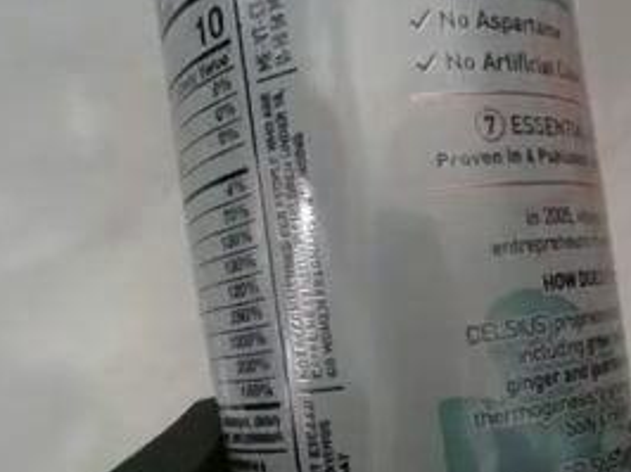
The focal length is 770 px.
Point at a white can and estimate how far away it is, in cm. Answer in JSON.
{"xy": [387, 148], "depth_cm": 7.5}
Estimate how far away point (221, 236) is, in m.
0.085
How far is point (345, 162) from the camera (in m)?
0.076
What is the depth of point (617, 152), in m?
0.167
